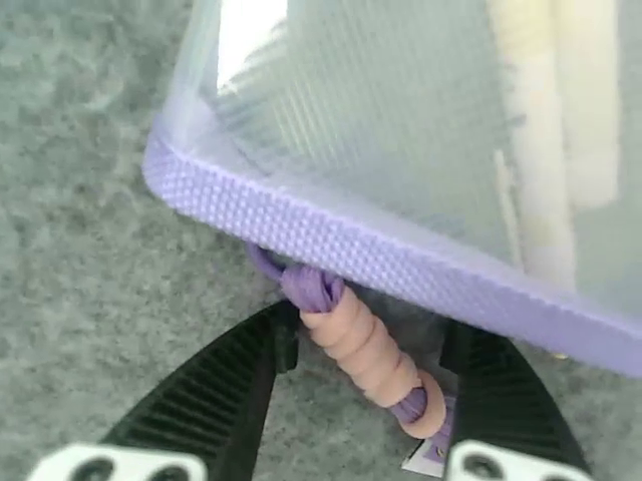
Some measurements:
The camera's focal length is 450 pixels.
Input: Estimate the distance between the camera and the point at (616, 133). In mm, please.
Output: About 112 millimetres
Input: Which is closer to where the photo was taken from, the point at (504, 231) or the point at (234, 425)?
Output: The point at (234, 425)
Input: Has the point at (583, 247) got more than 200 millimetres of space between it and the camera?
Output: No
